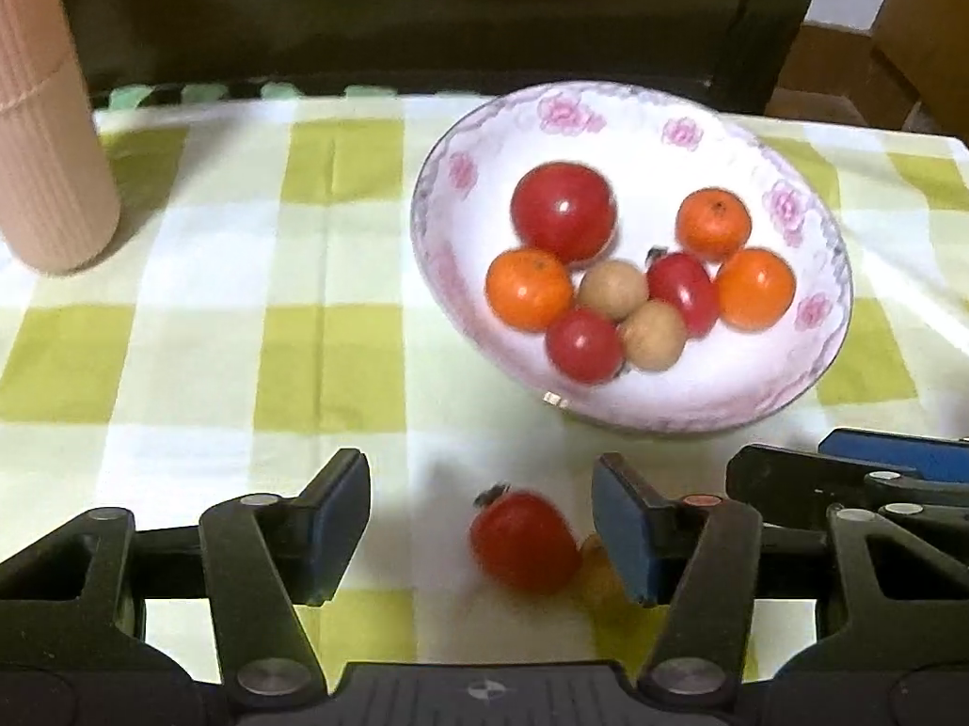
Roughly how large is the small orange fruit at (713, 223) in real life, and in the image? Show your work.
Actual size ≈ 3.1 cm
Edge pixels: (713, 188), (713, 260)
Size in pixels = 260 − 188 = 72 px
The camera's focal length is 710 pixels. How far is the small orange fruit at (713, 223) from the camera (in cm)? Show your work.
Depth = focal length × actual size / size in pixels = 710 × 3.1 / 72 = 30.6 cm
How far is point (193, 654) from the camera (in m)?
0.190
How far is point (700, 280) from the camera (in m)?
0.266
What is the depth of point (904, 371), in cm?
28.2
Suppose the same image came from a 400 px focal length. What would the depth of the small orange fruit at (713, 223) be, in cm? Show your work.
Depth = focal length × actual size / size in pixels = 400 × 3.1 / 72 = 17.2 cm
